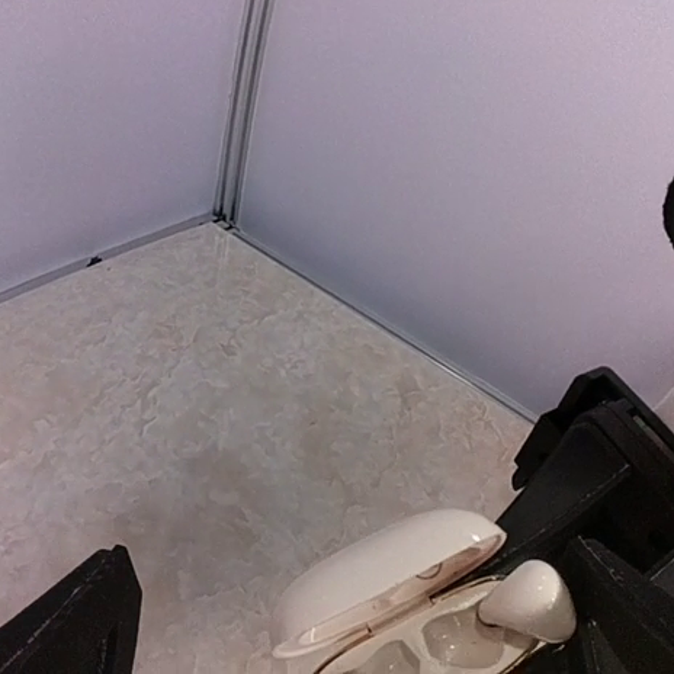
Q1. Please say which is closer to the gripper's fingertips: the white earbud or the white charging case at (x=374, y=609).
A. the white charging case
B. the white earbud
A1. A. the white charging case

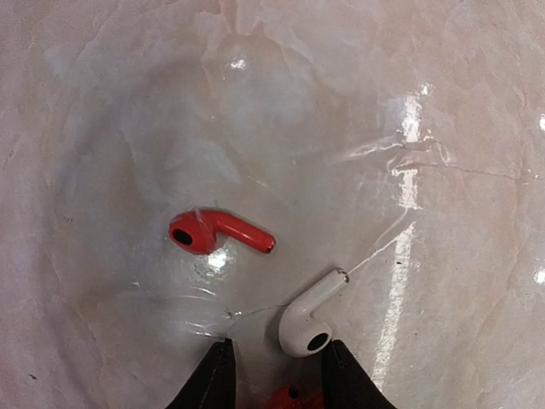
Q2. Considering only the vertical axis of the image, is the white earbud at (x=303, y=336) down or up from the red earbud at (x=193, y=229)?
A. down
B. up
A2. A. down

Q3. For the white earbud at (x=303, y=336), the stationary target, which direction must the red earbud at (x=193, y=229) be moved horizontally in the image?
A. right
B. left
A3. A. right

